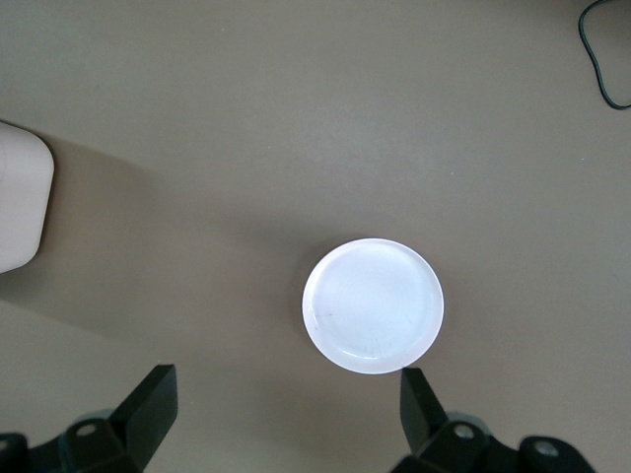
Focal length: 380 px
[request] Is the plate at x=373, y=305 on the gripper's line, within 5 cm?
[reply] No
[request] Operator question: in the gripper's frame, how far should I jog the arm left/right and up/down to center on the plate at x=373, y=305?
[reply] 8.8 cm right; 7.1 cm down.
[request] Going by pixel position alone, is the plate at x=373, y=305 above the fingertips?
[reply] Yes.
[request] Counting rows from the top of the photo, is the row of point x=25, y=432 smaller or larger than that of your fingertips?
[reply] Larger.
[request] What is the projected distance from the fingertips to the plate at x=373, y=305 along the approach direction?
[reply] 34.1 cm.
